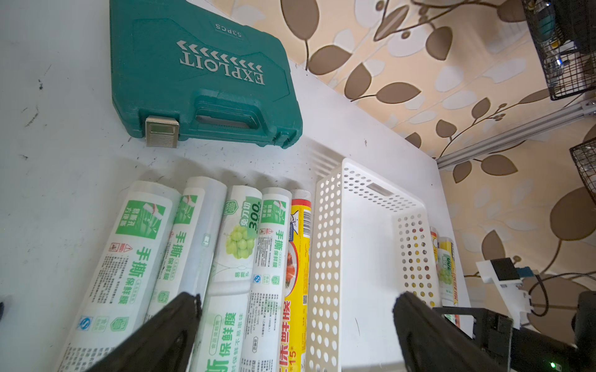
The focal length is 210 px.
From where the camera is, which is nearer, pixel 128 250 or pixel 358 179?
pixel 128 250

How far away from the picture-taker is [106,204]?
219 millimetres

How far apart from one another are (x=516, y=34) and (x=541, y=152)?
404 mm

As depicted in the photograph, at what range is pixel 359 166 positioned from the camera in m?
0.370

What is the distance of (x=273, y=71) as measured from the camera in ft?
1.132

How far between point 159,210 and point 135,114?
0.321 feet

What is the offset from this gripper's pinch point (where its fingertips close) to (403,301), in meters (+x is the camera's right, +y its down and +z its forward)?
(0.046, -0.003, -0.005)

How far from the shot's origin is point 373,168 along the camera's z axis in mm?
539

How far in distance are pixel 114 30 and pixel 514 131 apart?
101.3 cm

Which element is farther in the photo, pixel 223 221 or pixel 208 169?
pixel 208 169

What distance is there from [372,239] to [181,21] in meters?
0.476

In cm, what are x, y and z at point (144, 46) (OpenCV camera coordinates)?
(-17.4, -14.8, 23.6)

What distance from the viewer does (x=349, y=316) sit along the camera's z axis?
357mm

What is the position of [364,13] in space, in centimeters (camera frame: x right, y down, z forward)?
(13.4, -32.2, 41.4)

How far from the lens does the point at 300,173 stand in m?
0.390

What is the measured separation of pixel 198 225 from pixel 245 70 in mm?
222

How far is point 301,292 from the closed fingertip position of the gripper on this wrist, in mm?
195

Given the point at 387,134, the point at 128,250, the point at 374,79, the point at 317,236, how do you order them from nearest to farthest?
the point at 128,250
the point at 317,236
the point at 374,79
the point at 387,134

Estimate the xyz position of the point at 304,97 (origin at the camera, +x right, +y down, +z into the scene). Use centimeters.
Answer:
(1.6, -18.3, 46.5)

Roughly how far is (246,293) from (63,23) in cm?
36.6

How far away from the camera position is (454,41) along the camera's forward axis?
45.4 cm

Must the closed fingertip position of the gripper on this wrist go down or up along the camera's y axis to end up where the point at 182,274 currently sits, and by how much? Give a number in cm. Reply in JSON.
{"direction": "down", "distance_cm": 3.0}

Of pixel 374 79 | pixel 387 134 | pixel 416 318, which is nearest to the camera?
pixel 416 318

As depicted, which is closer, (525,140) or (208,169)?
(208,169)

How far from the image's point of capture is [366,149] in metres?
0.549

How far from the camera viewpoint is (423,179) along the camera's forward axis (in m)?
0.699

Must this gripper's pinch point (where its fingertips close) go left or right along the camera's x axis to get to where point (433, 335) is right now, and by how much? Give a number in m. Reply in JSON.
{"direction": "right", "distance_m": 0.047}
